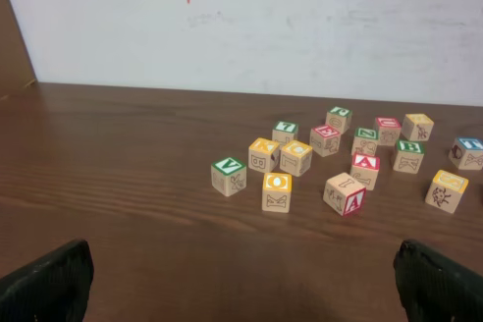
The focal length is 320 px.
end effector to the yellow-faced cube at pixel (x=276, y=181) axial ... 22 cm
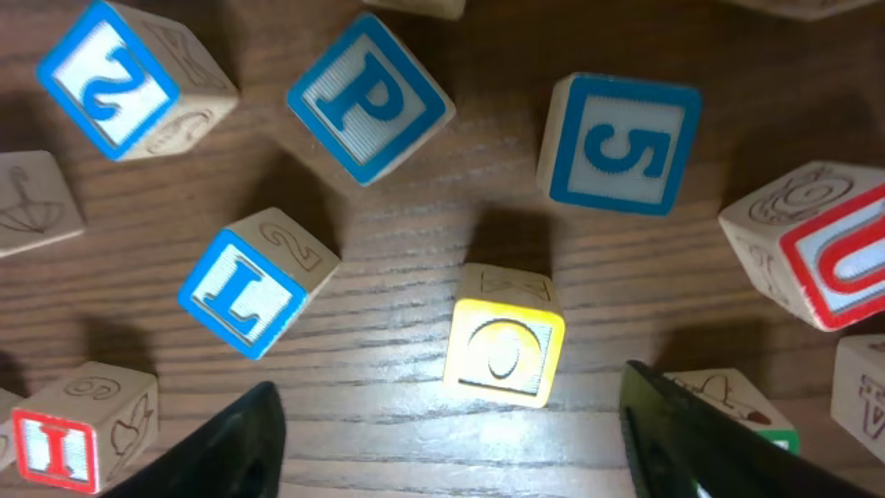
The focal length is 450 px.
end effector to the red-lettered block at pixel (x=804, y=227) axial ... 3 cm
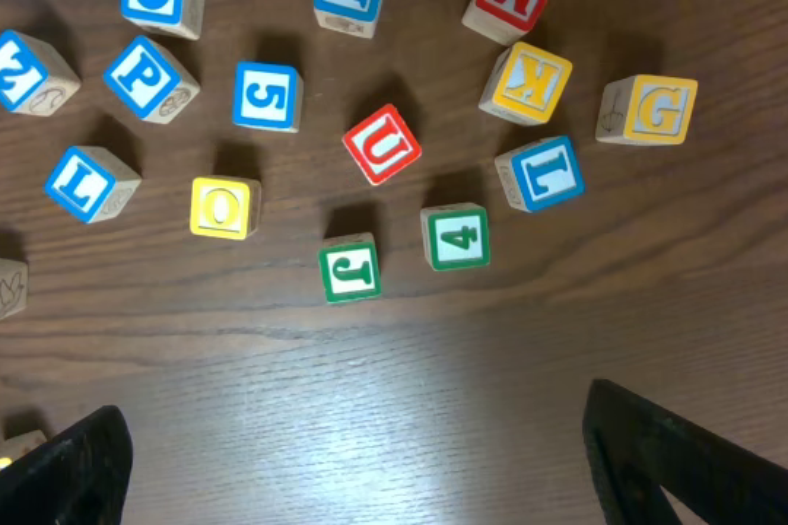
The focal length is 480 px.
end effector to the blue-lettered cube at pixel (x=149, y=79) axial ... 18 cm
